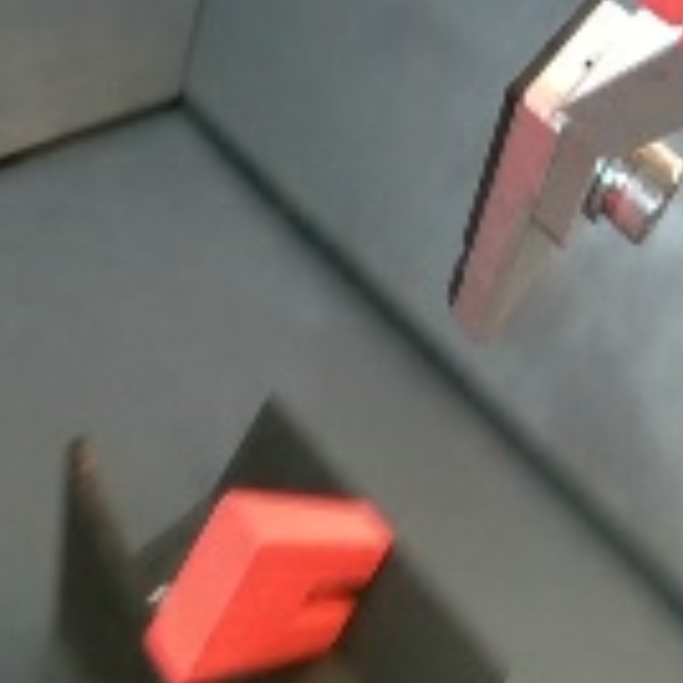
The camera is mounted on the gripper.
Question: How far is the point at (277, 354) from where the picture was taken, in millimetres? Digits only.
Answer: 409

Question: What's the z-distance of the point at (150, 654) from the camera, in millimetres? Digits only.
Answer: 238

Question: Does the point at (298, 563) appear closer to the camera than the point at (7, 573) in this picture? True or false?
Answer: True

Question: Which of the point at (58, 619) or the point at (354, 333) is the shorter distance from the camera?
Answer: point at (58, 619)

Question: Can you measure the point at (150, 654) to the point at (298, 563), in millimetres? Digits only.
Answer: 48

Question: Can you measure the point at (206, 89) to the point at (277, 354), in millimetres? Digits only.
Answer: 172

Question: If I'm looking through this camera, how far away is the point at (206, 89), in millimetres? Digits only.
Answer: 509

Question: Measure the point at (7, 573) to the point at (354, 333), straight line. Report lengths in millimetres. Digits only.
Answer: 205

